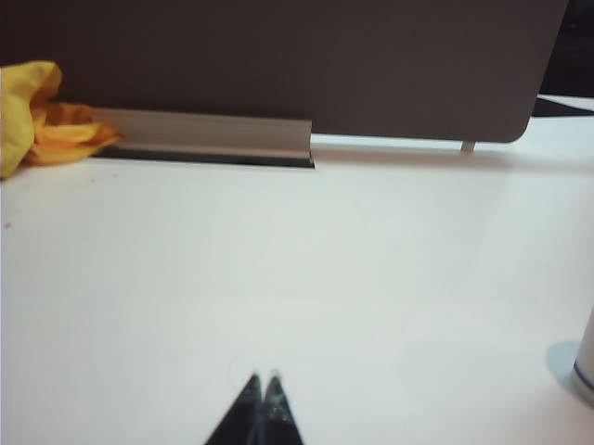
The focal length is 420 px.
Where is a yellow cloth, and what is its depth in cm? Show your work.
Location: (44, 132)
Endpoints: (37, 61), (61, 162)
Size in pixels = sqrt((61 - 37)**2 + (162 - 61)**2) = 104 px
Real size ~ 14.5 cm
Depth = focal length * real size / size in pixels = 420 * 14.5 / 104 = 58.6 cm
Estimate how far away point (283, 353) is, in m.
0.317
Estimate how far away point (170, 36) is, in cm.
68.1
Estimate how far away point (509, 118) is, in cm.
79.8
